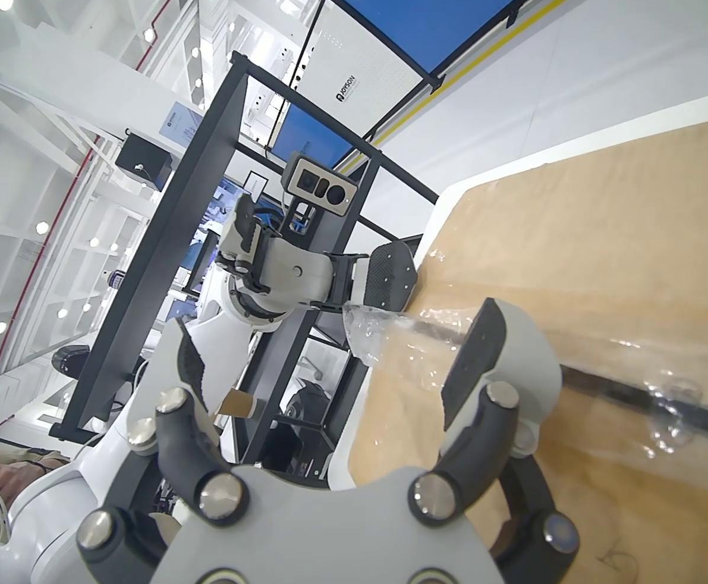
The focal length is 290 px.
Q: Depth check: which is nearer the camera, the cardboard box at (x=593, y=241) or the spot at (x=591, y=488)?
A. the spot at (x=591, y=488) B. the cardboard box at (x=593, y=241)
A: A
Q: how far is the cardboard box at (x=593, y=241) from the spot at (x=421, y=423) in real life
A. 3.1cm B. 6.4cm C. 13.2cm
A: C
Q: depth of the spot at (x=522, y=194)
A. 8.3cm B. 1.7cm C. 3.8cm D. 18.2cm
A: D
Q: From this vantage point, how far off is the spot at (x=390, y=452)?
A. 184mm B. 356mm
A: A
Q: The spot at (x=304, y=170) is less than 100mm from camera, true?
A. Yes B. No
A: B
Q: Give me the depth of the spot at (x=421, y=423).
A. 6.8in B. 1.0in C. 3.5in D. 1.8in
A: A
